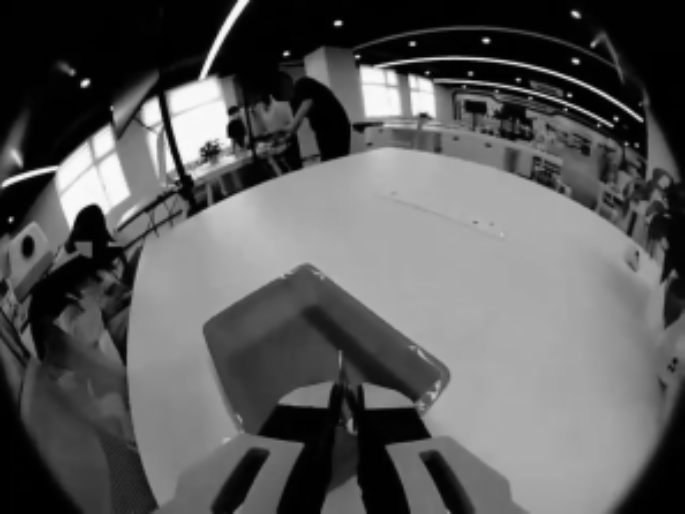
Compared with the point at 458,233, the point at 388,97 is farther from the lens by 383.9 cm.
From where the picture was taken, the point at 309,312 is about 23.2 cm away.
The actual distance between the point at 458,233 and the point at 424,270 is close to 12.3 cm.
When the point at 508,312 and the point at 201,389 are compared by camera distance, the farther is the point at 508,312.
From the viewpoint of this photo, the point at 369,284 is 26.7 cm away.
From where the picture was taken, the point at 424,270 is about 27.5 cm away.
